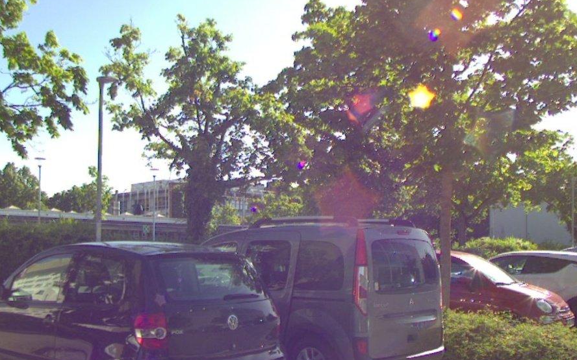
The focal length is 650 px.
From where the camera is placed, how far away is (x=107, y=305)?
4.71m

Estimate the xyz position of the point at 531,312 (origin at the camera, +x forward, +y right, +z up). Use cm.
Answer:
(1007, 359, -193)

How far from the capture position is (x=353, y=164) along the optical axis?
2087 cm

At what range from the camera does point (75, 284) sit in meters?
5.11

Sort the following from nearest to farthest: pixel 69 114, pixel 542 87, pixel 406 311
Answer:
pixel 406 311 < pixel 542 87 < pixel 69 114

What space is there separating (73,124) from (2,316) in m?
7.39

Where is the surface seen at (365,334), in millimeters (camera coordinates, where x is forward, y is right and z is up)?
(6352, 742, -1458)

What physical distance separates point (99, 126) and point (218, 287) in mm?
8583

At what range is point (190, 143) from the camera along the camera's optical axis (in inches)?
591

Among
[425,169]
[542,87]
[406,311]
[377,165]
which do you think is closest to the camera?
[406,311]

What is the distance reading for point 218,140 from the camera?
15.8 metres

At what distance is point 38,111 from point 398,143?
8502 mm

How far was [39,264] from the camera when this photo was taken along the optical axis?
5525mm

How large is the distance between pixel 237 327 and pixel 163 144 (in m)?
14.1

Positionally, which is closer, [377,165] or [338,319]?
[338,319]

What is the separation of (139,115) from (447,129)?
10.2 m

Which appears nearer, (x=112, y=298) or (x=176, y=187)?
(x=112, y=298)

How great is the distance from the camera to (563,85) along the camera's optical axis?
8952 mm

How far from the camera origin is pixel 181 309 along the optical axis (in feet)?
14.8

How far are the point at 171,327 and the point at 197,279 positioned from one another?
165 cm

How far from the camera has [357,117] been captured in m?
21.3

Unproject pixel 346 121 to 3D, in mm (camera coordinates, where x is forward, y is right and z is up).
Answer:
(20681, 1731, 1706)

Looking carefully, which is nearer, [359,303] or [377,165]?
[359,303]
